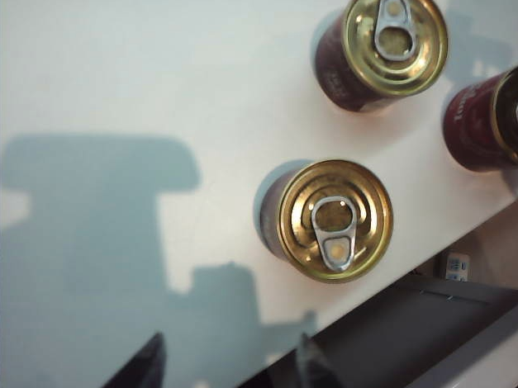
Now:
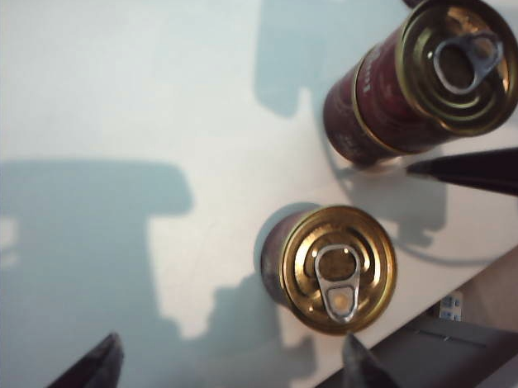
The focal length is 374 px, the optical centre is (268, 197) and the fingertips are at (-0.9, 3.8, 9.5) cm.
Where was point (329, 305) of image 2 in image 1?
[326, 254]
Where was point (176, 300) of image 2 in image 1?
[179, 255]
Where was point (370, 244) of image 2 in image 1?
[366, 196]
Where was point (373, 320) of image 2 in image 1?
[370, 268]
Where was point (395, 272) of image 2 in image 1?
[391, 222]
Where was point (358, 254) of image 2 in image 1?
[354, 206]
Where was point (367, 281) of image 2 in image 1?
[363, 232]
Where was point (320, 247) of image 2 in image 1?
[317, 200]
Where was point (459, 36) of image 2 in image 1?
out of view
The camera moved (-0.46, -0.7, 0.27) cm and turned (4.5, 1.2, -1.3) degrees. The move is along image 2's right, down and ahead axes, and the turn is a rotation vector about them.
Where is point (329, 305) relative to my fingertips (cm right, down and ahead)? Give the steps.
In image 1: (326, 254)
Lens distortion: small
With the camera's turn undone = (326, 254) rotated by (-4.5, -1.2, 1.3) degrees = (317, 286)
Parallax in y = 286 - 305 = -19 px
Pixels from centre = 286 - 197 = 89 px
Depth = (focal length * move down - pixels from centre * move ahead) / parallax = (374 * (-0.7) - 89 * 0.27) / (-19) = (-261.8 - 24.03) / (-19) = -285.83 / (-19) = 15.0 cm
Right of the camera = (x - centre x) * depth / focal length = (329 - 268) * 15.0 / 374 = 2.4 cm
Down from the camera = (y - centre y) * depth / focal length = (305 - 197) * 15.0 / 374 = 4.3 cm
Offset = (right, down, depth) - fingertips = (2.4, 4.3, 15.0) - (-0.9, 3.8, 9.5) = (3.3, 0.5, 5.5) cm
Between the fingers? no
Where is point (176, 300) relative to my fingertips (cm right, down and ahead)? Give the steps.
In image 1: (179, 255)
Lens distortion: small
With the camera's turn undone = (179, 255) rotated by (-4.5, -1.2, 1.3) degrees = (168, 284)
Parallax in y = 284 - 300 = -16 px
Pixels from centre = 284 - 197 = 87 px
Depth = (focal length * move down - pixels from centre * move ahead) / parallax = (374 * (-0.7) - 87 * 0.27) / (-16) = (-261.8 - 23.49) / (-16) = -285.29 / (-16) = 17.8 cm
Right of the camera = (x - centre x) * depth / focal length = (176 - 268) * 17.8 / 374 = -4.4 cm
Down from the camera = (y - centre y) * depth / focal length = (300 - 197) * 17.8 / 374 = 4.9 cm
Offset = (right, down, depth) - fingertips = (-4.4, 4.9, 17.8) - (-0.9, 3.8, 9.5) = (-3.5, 1.1, 8.3) cm
Between the fingers? no
